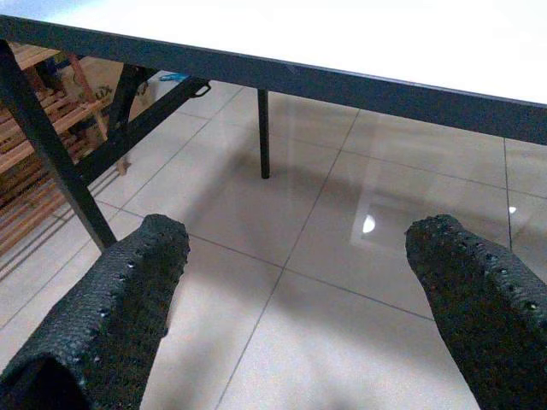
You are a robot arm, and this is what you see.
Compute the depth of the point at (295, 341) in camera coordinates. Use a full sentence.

The z-distance from the camera to the point at (295, 341) is 79.4 cm.

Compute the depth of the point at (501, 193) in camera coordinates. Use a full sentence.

The z-distance from the camera to the point at (501, 193) is 105.8 cm.

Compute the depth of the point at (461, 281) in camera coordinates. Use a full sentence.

The z-distance from the camera to the point at (461, 281) is 7.8 cm.

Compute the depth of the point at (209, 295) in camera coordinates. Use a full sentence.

The z-distance from the camera to the point at (209, 295) is 88.1 cm.

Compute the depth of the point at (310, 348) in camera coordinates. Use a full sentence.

The z-distance from the camera to the point at (310, 348) is 78.2 cm.

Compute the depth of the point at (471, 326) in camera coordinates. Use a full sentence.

The z-distance from the camera to the point at (471, 326) is 7.5 cm.

